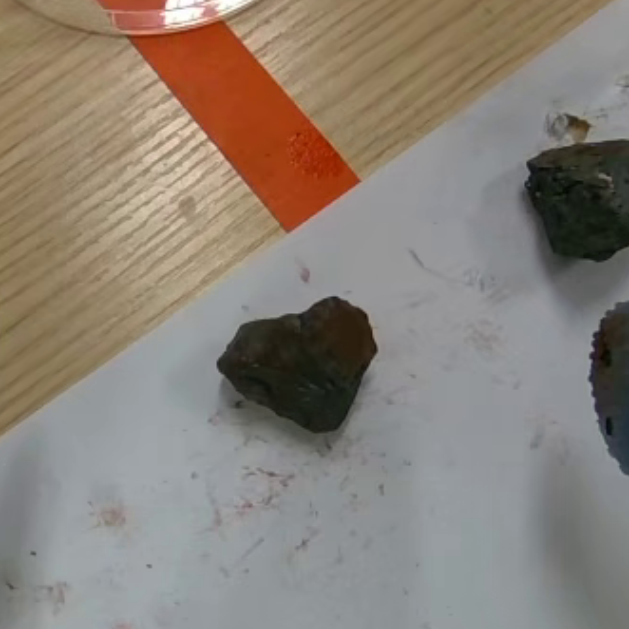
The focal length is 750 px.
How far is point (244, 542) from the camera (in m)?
0.140
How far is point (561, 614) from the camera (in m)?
0.137
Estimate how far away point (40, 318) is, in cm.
15.1
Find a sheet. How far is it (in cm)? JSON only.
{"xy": [409, 620], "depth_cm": 13.7}
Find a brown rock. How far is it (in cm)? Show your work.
Pixel: (301, 363)
Edges: (245, 323), (359, 382)
Apparent size = sqrt((359 - 245)^2 + (382 - 323)^2) = 128 px
Physical size ≈ 2.3 cm
Distance from the camera = focal length * physical size / apparent size = 750 * 2.3 / 128 = 13.5 cm
